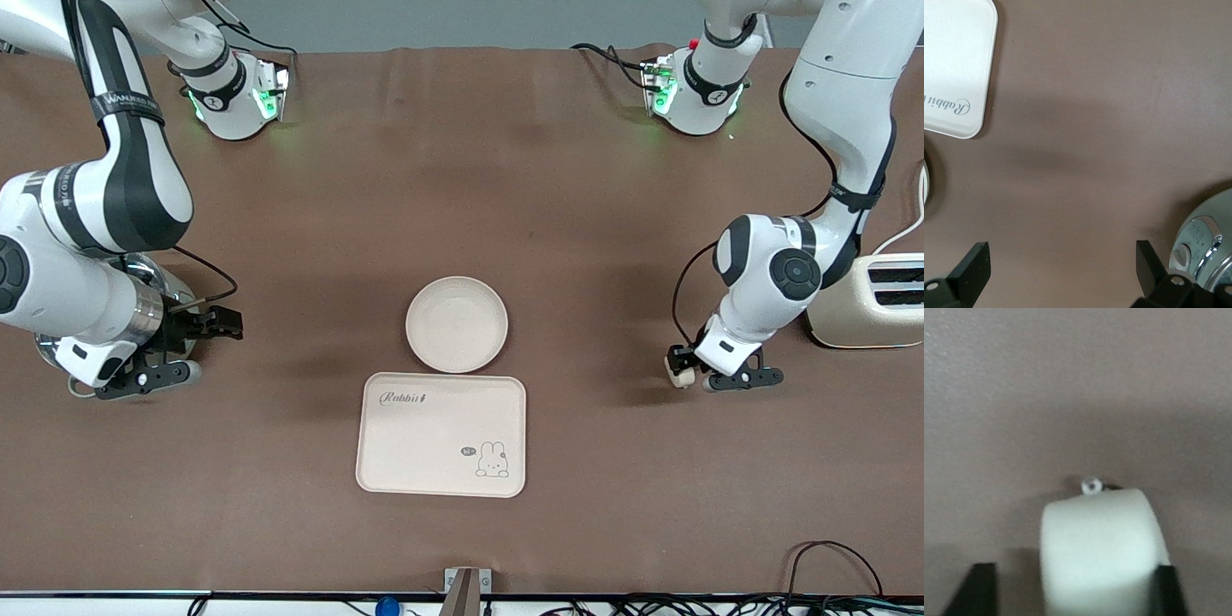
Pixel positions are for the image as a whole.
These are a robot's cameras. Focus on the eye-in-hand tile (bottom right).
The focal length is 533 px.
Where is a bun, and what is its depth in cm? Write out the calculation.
Location: (1100, 600)
Opposite edges: (1045, 609), (1147, 595)
Size in the image = sqrt((1147 - 1045)^2 + (609 - 595)^2) = 103 px
Actual size ≈ 2.8 cm
Distance from the camera = focal length * actual size / size in the image = 533 * 2.8 / 103 = 14.5 cm
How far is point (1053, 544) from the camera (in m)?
0.147
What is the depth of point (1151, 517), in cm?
15.7
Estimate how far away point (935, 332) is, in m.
0.178
